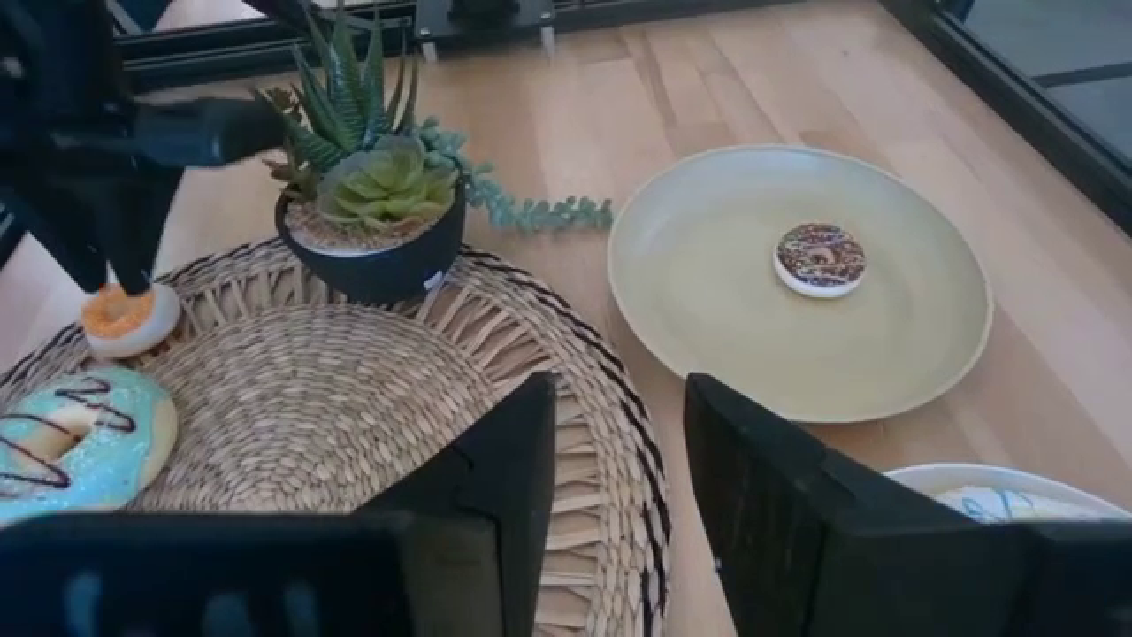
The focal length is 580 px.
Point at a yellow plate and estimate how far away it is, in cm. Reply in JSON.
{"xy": [743, 337], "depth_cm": 30.6}
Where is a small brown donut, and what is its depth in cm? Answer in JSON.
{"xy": [819, 257], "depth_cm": 31.9}
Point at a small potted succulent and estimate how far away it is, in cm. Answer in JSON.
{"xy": [370, 195], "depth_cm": 28.2}
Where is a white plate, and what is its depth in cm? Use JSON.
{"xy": [1009, 505], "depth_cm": 21.7}
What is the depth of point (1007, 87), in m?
0.409
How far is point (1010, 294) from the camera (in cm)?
31.5
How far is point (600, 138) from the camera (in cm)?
42.9
